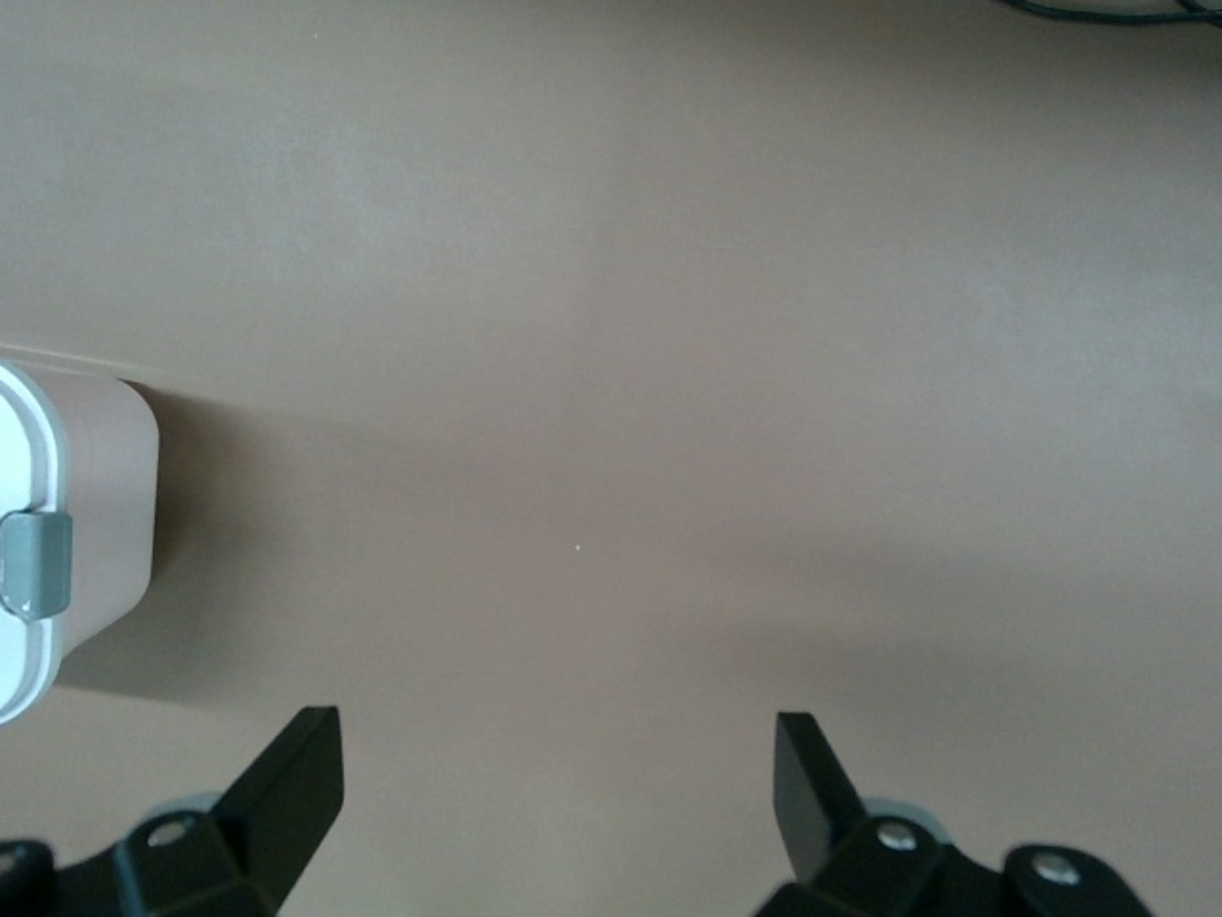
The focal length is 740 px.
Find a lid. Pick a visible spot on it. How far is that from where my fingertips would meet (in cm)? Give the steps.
Where the fingertips would meet: at (567, 730), depth ≈ 16.4 cm
Lid: at (35, 526), depth ≈ 41.7 cm
Forward = object depth - fingertip depth = 41.7 - 16.4 = 25.3 cm
Right of the fingertips ≈ -32.0 cm
Down from the fingertips ≈ -2.3 cm
Total distance = √(forward² + right² + down²) = √(25.3² + (-32.0)² + (-2.3)²) = 40.9 cm
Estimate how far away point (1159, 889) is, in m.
0.611
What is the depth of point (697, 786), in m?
0.605
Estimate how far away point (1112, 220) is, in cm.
53.0
